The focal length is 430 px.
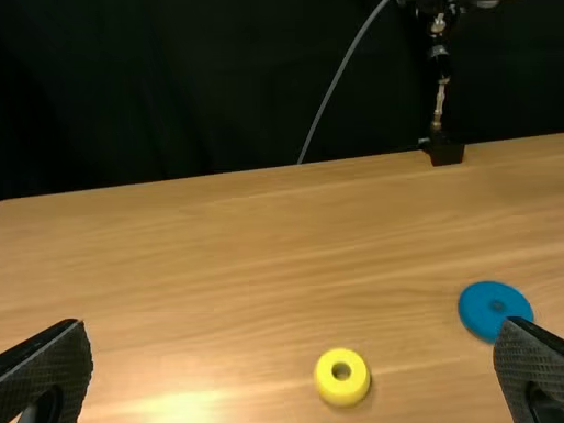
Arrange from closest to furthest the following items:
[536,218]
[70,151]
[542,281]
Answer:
[542,281], [536,218], [70,151]

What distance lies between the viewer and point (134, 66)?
2.282ft

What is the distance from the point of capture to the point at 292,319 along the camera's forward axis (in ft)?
1.443

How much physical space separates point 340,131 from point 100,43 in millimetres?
427

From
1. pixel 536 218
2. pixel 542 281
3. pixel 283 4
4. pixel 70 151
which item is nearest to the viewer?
pixel 542 281

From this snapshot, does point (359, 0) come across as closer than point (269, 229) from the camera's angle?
No

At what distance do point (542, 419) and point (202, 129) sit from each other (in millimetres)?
752

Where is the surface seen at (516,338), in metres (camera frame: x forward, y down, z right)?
(0.075, 0.022, 0.041)

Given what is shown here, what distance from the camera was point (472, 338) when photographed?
406 mm

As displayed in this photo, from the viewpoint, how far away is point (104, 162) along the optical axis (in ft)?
2.620

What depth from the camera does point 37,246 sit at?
555 millimetres

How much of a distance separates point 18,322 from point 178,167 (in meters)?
0.417

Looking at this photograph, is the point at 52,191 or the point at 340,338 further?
the point at 52,191

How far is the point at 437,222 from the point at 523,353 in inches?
19.07

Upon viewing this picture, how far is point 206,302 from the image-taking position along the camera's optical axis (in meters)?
0.465

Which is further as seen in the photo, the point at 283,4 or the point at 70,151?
the point at 70,151

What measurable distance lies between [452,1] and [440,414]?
419mm

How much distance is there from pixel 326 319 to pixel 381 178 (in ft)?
0.837

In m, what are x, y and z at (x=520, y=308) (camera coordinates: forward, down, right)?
(0.405, 0.092, 0.227)

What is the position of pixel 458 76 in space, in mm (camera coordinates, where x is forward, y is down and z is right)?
(735, -236, 308)

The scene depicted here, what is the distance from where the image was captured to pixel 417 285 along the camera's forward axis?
0.460 m

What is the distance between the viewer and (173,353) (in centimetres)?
42.0

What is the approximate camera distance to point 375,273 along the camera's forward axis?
0.478 meters
